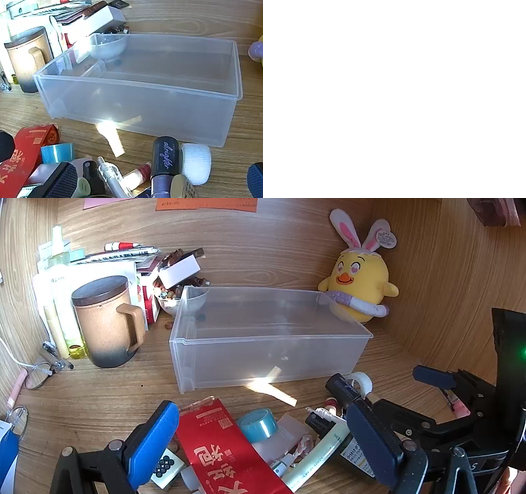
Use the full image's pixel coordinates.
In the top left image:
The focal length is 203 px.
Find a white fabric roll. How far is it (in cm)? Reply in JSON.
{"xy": [196, 162], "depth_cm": 17.6}
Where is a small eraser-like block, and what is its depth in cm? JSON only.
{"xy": [186, 197], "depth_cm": 14.7}
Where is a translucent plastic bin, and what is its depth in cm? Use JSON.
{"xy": [139, 94], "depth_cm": 20.4}
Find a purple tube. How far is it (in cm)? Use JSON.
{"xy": [163, 182], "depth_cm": 16.7}
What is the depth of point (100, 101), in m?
0.229
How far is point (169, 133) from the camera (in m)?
0.231
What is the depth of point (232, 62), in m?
0.263
